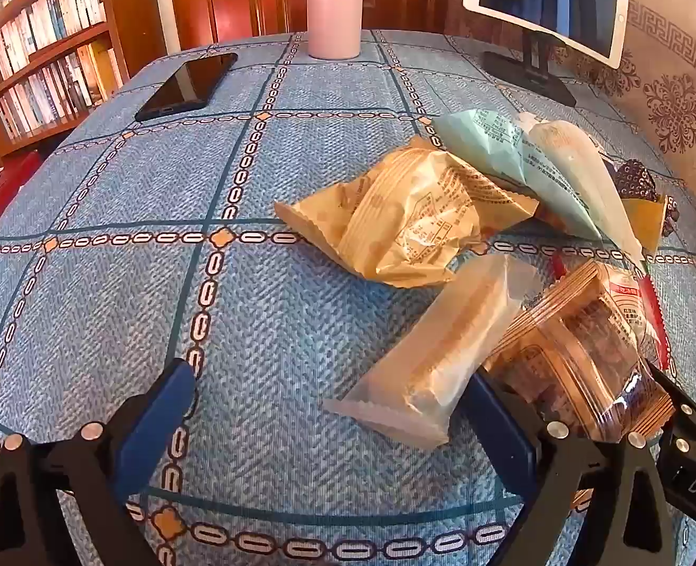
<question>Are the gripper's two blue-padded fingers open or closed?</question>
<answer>open</answer>
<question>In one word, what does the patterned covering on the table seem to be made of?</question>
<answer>fabric</answer>
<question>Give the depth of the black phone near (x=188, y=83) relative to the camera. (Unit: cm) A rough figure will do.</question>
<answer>26 centimetres, roughly.</answer>
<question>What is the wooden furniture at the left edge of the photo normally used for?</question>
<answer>It is used for storing and displaying books.</answer>
